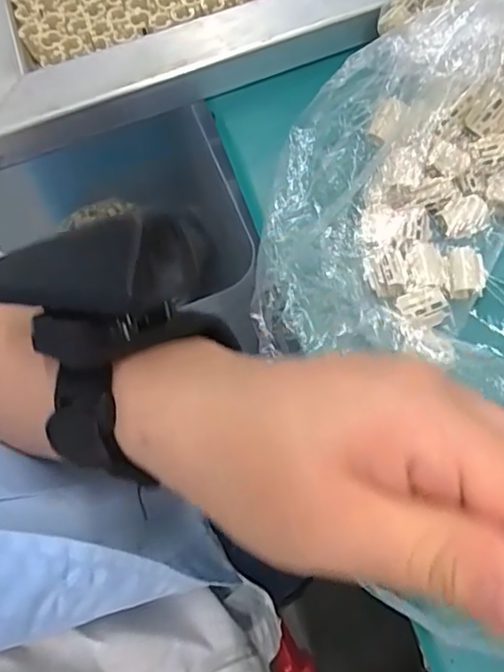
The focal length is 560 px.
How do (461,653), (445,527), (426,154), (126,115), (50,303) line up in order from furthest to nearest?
(126,115)
(426,154)
(461,653)
(50,303)
(445,527)

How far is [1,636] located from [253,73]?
0.281 metres

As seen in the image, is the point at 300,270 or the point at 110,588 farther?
the point at 300,270

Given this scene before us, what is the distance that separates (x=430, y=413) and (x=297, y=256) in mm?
143

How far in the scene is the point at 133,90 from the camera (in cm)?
29.6

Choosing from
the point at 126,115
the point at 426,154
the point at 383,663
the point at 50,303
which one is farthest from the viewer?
the point at 383,663

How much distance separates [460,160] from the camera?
0.246 m

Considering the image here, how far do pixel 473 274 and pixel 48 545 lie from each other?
0.643 feet

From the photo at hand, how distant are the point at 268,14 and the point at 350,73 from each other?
3.41 inches

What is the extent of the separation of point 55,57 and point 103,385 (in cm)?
23.3

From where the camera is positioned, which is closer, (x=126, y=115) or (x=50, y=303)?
(x=50, y=303)

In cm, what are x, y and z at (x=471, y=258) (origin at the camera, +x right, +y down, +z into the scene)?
(10.1, -3.6, 24.5)

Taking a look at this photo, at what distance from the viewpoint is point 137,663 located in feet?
0.809

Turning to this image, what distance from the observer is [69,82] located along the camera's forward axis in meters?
0.301

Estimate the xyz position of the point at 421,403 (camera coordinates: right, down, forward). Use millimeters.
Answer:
(43, 16, 140)

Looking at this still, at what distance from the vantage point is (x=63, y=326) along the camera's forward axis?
175mm

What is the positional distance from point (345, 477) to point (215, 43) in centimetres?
25.6

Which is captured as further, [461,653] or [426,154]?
[426,154]

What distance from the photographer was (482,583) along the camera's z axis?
12.7 cm

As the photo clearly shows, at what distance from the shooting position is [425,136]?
24.0 cm

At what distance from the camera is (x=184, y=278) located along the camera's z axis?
6.91 inches

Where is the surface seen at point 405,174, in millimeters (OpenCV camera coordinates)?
(72, -76, 246)

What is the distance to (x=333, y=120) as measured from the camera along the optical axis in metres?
0.259
